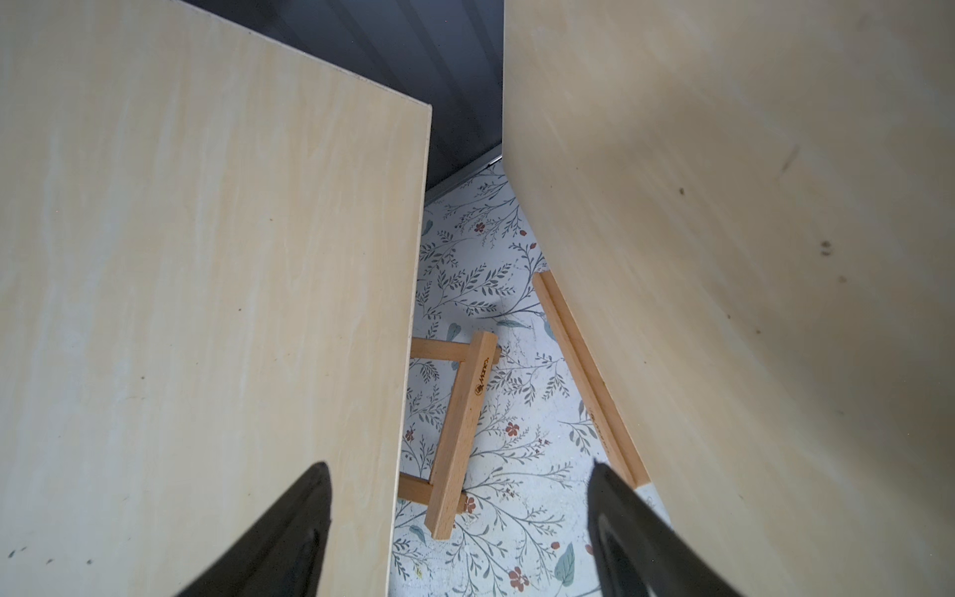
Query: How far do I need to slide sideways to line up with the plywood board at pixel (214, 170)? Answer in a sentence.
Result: Relative to the jaws, the side-to-side position of the plywood board at pixel (214, 170) is 136 mm left.
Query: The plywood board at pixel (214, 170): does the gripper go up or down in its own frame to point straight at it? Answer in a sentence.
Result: To aim directly at the plywood board at pixel (214, 170), the end effector must shift, in its own frame, up.
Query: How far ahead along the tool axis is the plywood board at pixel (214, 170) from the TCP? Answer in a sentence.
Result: Along where the gripper points, the separation between its tips and the plywood board at pixel (214, 170) is 125 mm.
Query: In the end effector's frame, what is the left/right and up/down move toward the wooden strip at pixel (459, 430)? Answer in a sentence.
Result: Aligning the claw with the wooden strip at pixel (459, 430) in gripper coordinates takes 5 mm left and 177 mm down.
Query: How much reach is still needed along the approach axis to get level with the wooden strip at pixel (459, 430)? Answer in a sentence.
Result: The along-axis distance from the fingertips to the wooden strip at pixel (459, 430) works out to 181 mm.
